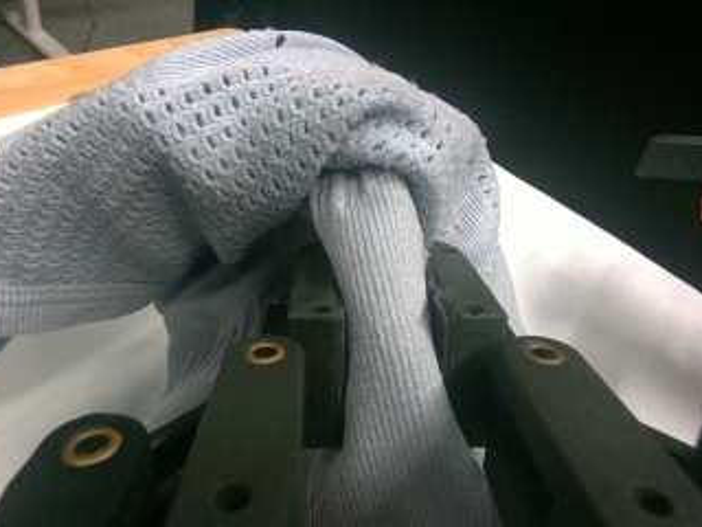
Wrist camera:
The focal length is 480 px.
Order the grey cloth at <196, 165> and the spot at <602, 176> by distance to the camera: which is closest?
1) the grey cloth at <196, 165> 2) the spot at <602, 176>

1

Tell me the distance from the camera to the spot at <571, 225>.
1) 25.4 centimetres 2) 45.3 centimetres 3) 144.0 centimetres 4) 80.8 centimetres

2

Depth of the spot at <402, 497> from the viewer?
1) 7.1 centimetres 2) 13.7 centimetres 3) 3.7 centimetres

1

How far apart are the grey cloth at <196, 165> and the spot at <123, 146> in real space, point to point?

1.3 centimetres

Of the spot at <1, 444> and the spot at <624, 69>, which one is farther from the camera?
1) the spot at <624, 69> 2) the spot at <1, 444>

1

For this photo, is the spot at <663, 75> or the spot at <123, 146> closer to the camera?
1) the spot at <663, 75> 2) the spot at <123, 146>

2

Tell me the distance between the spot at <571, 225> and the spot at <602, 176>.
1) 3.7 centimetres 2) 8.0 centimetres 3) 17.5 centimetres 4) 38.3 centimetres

4

